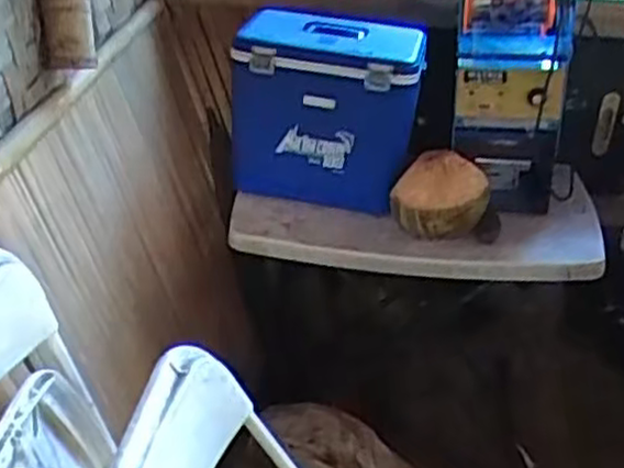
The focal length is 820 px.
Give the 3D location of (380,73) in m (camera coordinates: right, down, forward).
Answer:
(0.128, -0.300, 1.521)

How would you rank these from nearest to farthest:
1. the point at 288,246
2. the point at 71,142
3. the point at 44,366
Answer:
the point at 44,366, the point at 71,142, the point at 288,246

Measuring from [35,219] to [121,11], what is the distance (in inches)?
22.15

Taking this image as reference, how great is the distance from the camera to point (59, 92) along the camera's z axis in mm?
1334

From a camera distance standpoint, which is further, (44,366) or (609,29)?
(609,29)

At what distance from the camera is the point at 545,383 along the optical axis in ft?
6.999

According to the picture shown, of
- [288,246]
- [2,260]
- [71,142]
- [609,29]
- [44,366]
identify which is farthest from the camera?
[609,29]

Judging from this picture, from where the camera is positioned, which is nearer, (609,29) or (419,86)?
(419,86)

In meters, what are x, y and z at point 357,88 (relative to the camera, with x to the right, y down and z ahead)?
(0.088, -0.280, 1.572)

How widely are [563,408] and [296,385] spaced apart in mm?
725

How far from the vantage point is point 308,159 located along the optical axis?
64.39 inches

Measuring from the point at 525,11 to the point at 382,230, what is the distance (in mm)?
490

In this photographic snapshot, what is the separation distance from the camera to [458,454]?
192.2 centimetres

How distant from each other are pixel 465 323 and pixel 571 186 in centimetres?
48.8

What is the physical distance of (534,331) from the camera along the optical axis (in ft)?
7.208

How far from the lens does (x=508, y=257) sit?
1576 millimetres

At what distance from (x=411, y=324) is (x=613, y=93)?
28.55 inches

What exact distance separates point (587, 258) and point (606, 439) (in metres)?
0.697

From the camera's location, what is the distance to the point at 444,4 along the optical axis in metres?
1.715

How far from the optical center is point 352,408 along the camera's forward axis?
189.0 cm

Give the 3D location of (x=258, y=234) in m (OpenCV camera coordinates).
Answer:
(-0.103, 0.001, 1.580)

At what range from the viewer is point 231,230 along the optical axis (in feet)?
5.160
